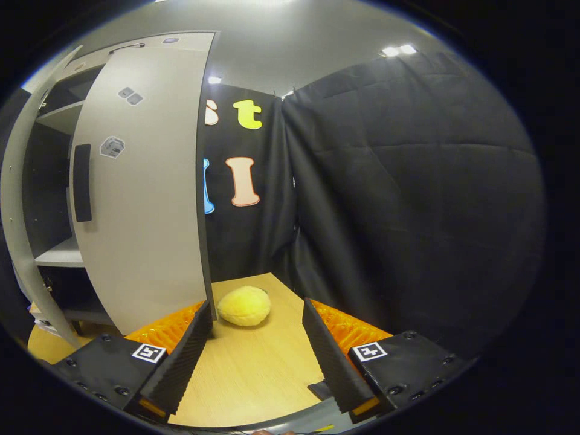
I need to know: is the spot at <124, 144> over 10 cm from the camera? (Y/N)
Y
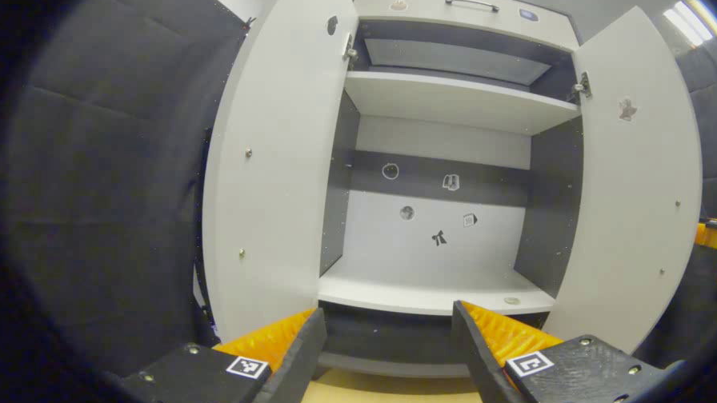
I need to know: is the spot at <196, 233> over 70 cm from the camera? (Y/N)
Y
